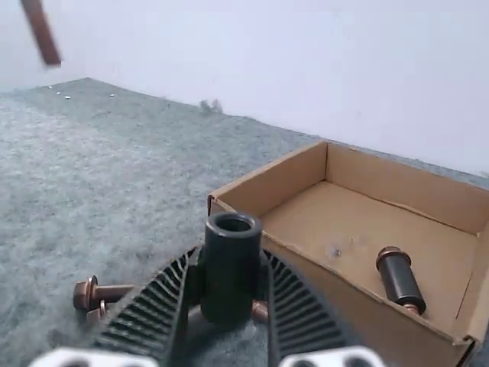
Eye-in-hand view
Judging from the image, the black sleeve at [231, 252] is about four centimetres long.
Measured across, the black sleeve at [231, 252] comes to two centimetres.
